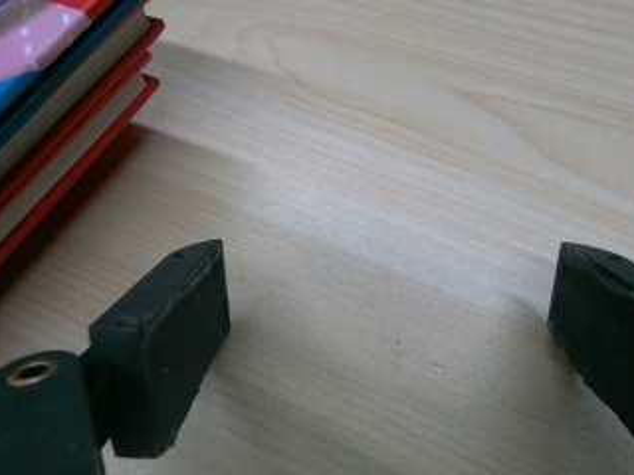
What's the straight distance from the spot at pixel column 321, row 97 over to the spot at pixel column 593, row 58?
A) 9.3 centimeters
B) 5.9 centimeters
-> A
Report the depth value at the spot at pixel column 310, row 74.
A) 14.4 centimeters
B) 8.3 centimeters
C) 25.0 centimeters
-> A
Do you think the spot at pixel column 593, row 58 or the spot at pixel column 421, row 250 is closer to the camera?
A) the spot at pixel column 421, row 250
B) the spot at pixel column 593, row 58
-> A
